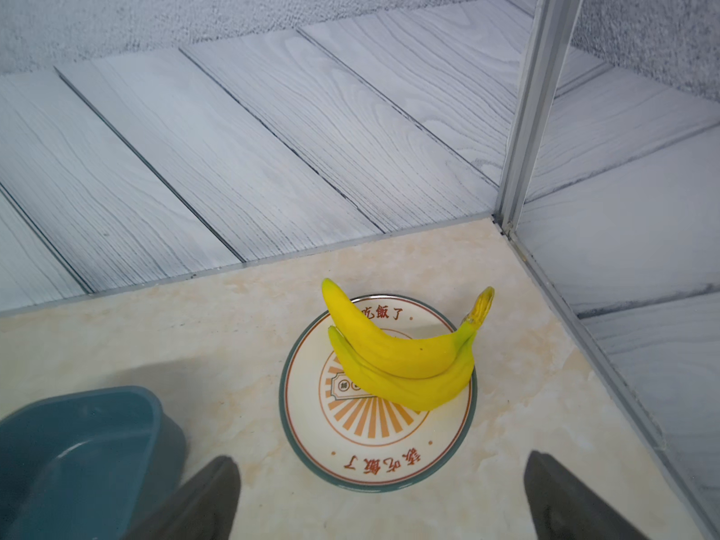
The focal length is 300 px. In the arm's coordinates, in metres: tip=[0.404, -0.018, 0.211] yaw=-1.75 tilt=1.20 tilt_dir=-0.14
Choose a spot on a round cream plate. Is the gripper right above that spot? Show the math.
Round cream plate: pixel (369, 448)
Spot straight below the gripper: (407, 535)
Error right in the image ≈ -0.033 m
Error up in the image ≈ 0.058 m
Image right, in the arm's axes = (cos(yaw), sin(yaw)) = (cos(-1.75), sin(-1.75)) = (-0.178, -0.984)
Image up, in the arm's axes = (-sin(yaw), cos(yaw)) = (0.984, -0.178)
Move = error right × image right + error up × image up = -0.033 × (-0.178, -0.984) + 0.058 × (0.984, -0.178) = (0.063, 0.022) m
New position = tip + move = (0.404, -0.018) + (0.063, 0.022) = (0.467, 0.004) m
Distance to move = √(0.063² + 0.022²) = 0.067 m
Lined up (within 0.02 m)? 0.067 ≥ 0.02, so no
